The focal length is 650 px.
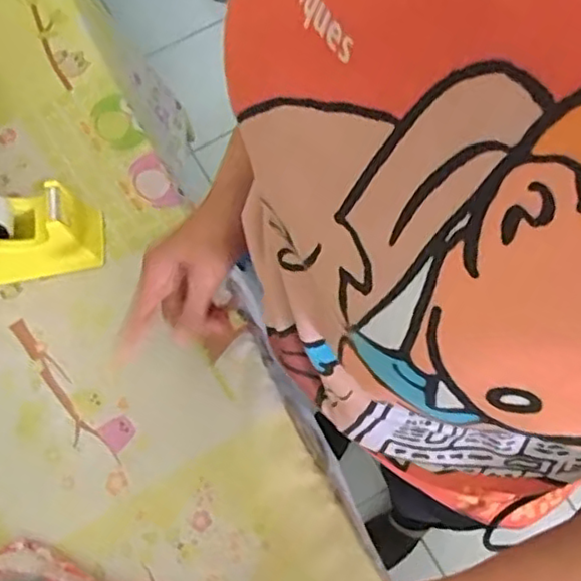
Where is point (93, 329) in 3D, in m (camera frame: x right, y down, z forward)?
(-0.183, 0.038, 0.612)

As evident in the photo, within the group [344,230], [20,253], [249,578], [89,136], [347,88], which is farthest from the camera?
[89,136]

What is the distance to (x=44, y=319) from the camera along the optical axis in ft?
2.06

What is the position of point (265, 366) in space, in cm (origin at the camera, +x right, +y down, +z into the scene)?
(-2.3, 7.1, 59.5)

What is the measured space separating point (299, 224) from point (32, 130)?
1.660ft

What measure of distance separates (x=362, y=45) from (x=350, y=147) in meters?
0.04

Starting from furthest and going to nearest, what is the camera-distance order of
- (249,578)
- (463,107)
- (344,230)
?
(249,578), (344,230), (463,107)

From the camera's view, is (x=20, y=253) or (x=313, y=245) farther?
(x=20, y=253)

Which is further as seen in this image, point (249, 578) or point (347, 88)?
point (249, 578)

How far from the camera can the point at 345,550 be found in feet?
1.75

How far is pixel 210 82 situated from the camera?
5.564 feet

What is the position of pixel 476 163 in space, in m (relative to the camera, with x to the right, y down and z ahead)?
(0.059, -0.040, 0.206)

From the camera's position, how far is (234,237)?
1.710 feet

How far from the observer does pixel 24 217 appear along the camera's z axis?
60.7cm

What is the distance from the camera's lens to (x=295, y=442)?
22.29 inches

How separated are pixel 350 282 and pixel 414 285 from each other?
0.125 feet

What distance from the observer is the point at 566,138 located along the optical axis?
0.18 metres

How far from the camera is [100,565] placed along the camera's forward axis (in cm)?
54.4

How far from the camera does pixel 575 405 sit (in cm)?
21.1

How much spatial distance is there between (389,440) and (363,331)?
0.16 meters

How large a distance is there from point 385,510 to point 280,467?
2.562 ft

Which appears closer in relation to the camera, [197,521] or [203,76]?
[197,521]

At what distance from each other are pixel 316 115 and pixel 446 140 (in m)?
0.06
